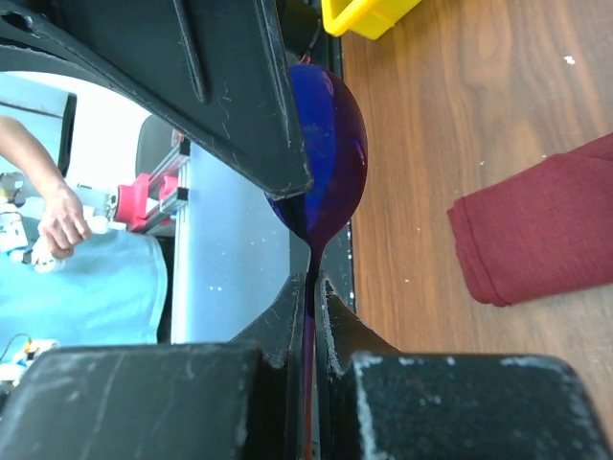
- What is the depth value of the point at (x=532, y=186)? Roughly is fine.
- 25 centimeters
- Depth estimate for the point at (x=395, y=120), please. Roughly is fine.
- 38 centimeters
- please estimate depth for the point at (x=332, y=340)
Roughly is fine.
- 8 centimeters
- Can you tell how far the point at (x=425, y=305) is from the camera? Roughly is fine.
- 33 centimeters
